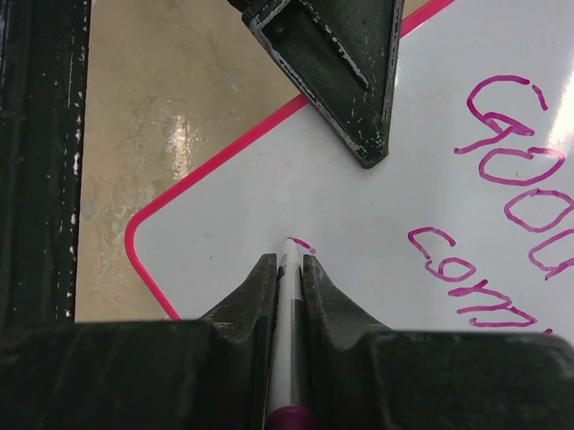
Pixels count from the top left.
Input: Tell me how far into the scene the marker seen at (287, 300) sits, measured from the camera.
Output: Approx. 0.108 m.
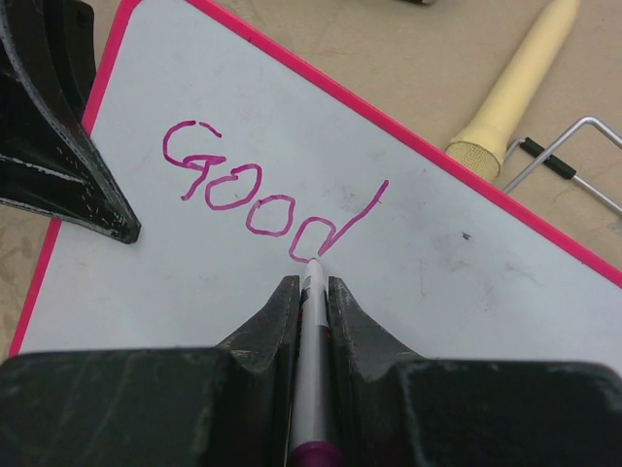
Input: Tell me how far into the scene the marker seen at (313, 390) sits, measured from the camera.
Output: Approx. 0.080 m.
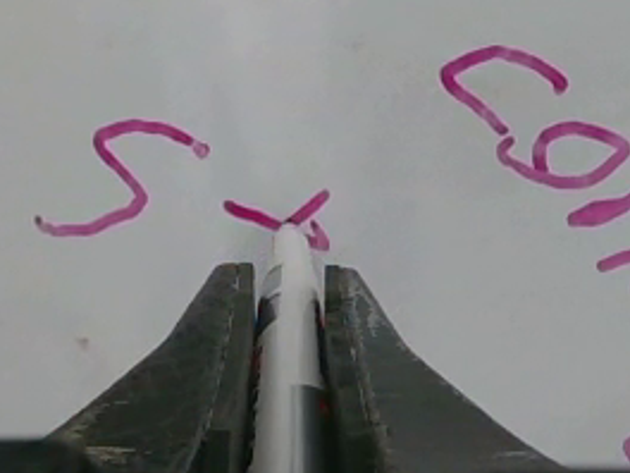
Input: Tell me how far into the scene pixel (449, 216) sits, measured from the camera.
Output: Approx. 0.176 m.
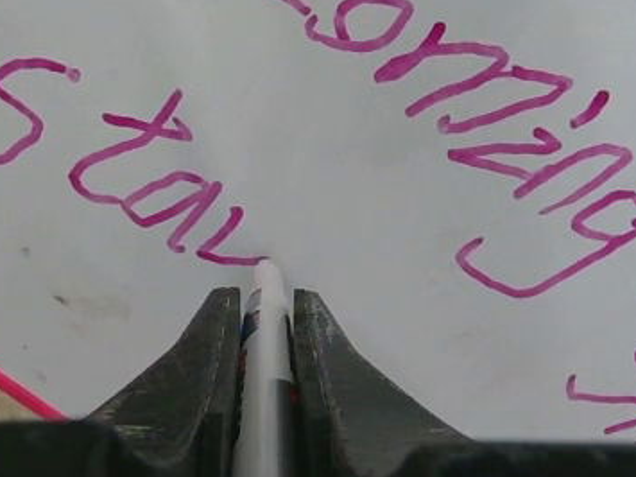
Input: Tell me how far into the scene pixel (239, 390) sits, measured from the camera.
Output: Approx. 0.108 m.
